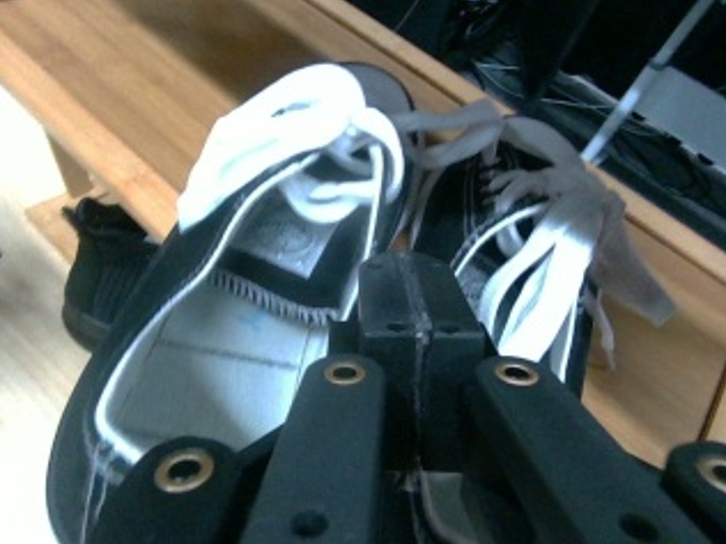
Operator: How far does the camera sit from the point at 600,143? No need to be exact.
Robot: about 60 inches
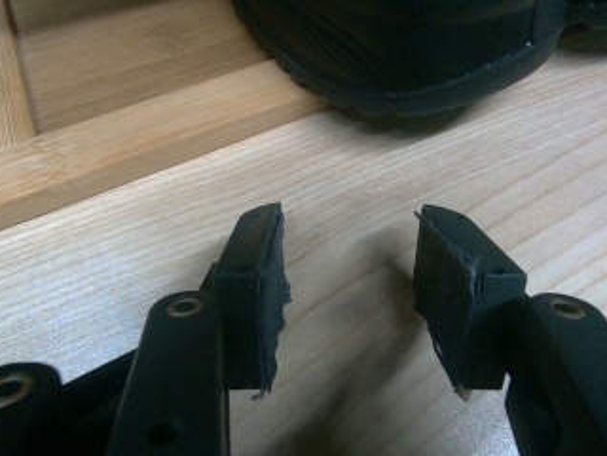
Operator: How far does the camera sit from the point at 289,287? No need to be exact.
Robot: about 4 inches
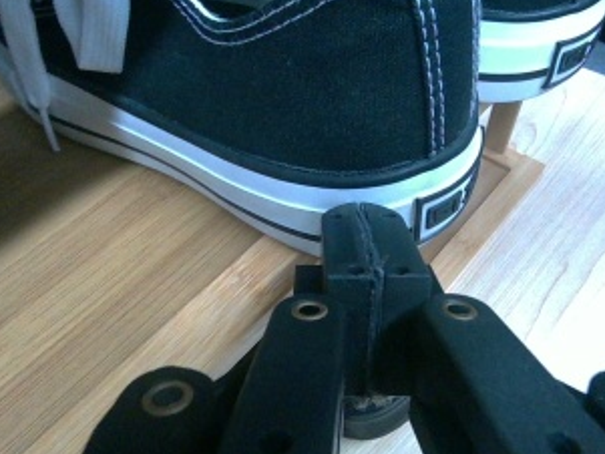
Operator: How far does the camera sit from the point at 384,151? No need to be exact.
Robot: about 5 inches
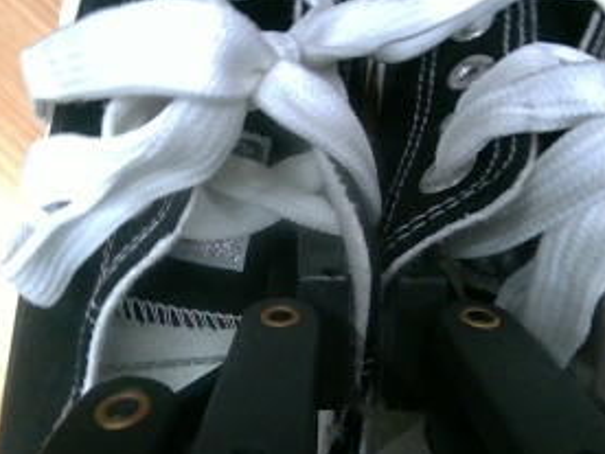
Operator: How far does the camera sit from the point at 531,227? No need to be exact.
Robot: about 3 inches
